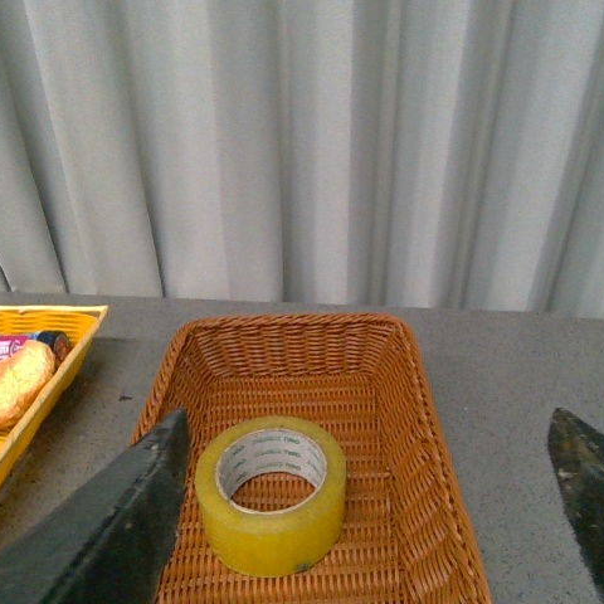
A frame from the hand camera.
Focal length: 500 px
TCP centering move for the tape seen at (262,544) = left by 4.4 cm, down by 22.5 cm
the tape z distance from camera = 32.3 cm
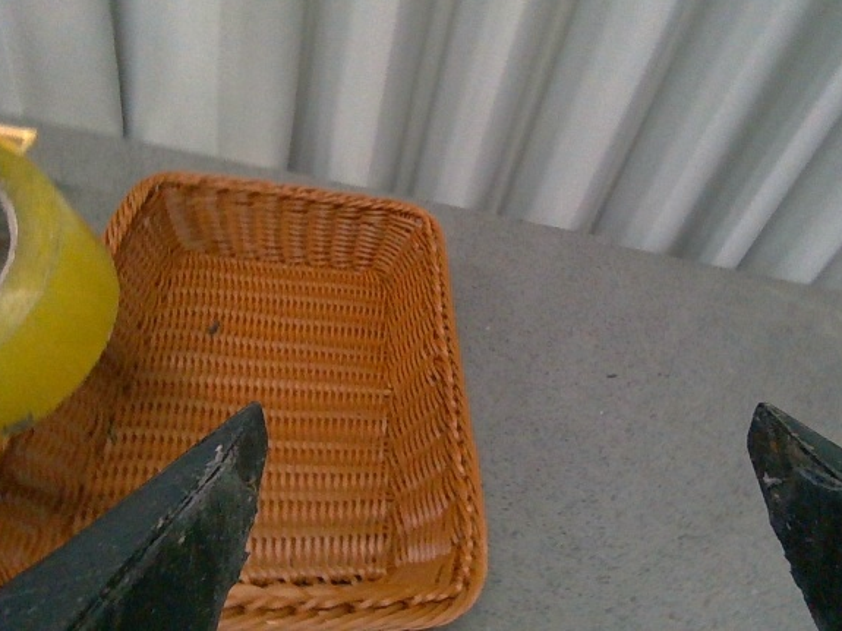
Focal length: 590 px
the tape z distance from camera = 19.8 cm
